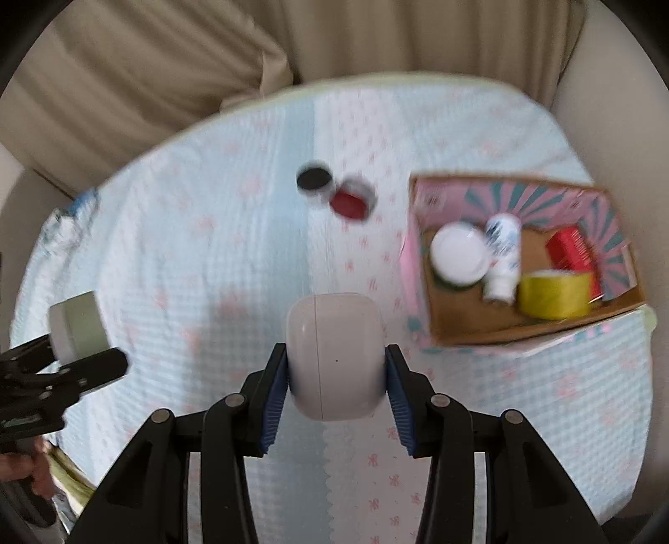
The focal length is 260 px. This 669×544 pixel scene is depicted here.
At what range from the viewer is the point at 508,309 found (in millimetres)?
248

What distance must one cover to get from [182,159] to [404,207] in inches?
21.06

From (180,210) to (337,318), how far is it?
48.2cm

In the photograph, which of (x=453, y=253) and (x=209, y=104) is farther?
(x=209, y=104)

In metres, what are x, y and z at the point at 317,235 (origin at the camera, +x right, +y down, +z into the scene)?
(-0.023, -0.067, 0.349)

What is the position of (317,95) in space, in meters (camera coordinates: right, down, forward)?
(-0.037, -0.418, 0.453)

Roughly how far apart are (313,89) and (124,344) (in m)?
0.69

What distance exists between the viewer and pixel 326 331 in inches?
3.99

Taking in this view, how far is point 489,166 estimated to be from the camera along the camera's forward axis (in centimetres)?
31.9

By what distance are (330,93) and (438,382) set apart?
57.2 cm

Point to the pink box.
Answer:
(422, 305)

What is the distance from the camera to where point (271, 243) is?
361 millimetres

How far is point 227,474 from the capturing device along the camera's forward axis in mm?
43

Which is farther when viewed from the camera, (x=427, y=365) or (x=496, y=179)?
(x=427, y=365)

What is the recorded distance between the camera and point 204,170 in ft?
1.49

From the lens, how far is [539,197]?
8.32 inches

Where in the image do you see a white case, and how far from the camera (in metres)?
(336, 356), 0.098 metres

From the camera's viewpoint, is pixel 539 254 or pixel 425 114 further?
pixel 425 114

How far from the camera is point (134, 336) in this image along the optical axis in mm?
374
